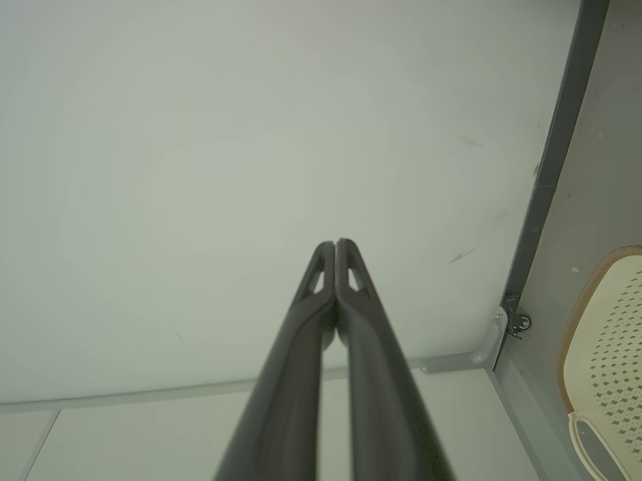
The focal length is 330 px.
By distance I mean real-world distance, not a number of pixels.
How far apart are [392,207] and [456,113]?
0.19 meters

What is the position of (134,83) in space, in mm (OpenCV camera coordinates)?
(-256, -215, 445)

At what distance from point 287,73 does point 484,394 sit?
0.81 m

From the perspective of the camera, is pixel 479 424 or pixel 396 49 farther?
pixel 479 424

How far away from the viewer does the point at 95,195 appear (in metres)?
0.54

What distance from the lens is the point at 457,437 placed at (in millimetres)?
723

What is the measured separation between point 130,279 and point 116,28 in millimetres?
439

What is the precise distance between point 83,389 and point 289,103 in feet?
2.90

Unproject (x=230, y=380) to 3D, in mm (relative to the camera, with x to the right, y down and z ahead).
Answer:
(-237, 367, 867)

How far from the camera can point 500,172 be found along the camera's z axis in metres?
0.58

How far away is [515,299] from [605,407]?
35.6cm

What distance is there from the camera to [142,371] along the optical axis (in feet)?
2.67

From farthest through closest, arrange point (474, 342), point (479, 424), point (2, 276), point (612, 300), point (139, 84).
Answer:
point (474, 342)
point (479, 424)
point (2, 276)
point (139, 84)
point (612, 300)

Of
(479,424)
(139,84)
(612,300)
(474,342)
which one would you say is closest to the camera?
(612,300)

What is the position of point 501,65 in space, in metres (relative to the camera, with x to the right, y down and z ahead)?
(0.264, -0.258, 0.478)

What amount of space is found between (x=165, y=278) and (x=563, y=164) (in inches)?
30.27

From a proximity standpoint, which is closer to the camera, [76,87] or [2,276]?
[76,87]

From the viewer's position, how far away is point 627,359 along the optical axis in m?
0.44

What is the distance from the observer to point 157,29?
41.1 centimetres

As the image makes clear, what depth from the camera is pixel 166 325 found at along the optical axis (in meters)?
0.73

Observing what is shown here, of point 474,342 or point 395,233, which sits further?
point 474,342

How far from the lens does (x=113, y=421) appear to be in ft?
2.59

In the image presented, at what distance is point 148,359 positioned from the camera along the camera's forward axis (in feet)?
2.59
